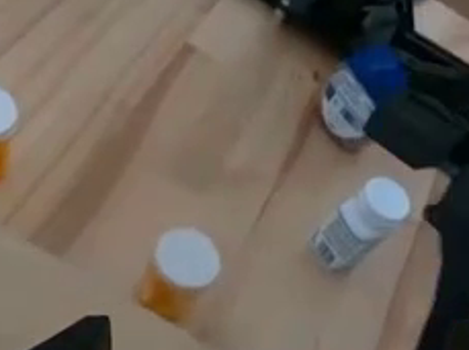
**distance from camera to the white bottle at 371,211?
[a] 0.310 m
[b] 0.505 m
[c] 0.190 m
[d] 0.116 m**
[b] 0.505 m

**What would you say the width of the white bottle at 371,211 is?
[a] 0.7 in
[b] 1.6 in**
[b] 1.6 in

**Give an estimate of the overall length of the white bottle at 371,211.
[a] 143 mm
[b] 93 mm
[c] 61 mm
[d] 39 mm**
[b] 93 mm

